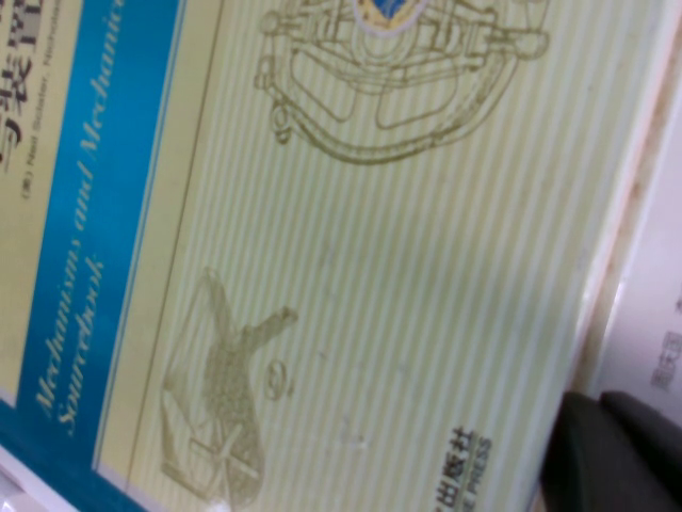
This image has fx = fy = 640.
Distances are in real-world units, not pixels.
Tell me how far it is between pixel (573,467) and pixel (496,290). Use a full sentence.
The distance of pixel (573,467) from pixel (496,290) is about 0.035 metres.

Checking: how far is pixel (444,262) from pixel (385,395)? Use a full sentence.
The distance from pixel (444,262) to pixel (385,395) is 0.030 metres.

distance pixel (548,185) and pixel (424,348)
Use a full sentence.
As the crow flies, pixel (548,185) to pixel (424,348) is 0.039 metres.

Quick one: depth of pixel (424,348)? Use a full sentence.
The camera is separated from pixel (424,348) by 0.128 metres.

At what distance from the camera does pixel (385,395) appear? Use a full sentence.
In camera coordinates, pixel (385,395) has a depth of 0.133 metres.

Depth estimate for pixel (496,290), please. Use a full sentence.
The scene depth at pixel (496,290) is 0.120 metres.

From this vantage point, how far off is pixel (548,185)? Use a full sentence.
From the lens, pixel (548,185) is about 0.116 metres away.

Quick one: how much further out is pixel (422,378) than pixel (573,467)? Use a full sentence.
Pixel (422,378) sits deeper in the scene than pixel (573,467), by 0.032 metres.

